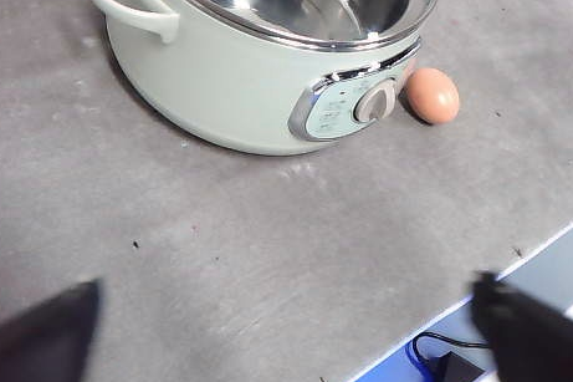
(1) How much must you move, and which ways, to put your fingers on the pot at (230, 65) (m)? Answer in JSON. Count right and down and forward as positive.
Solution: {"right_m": -0.038, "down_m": -0.012, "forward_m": 0.255}
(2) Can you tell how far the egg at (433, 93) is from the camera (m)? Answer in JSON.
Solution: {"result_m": 0.522}
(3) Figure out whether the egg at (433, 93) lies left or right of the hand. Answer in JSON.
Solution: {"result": "right"}
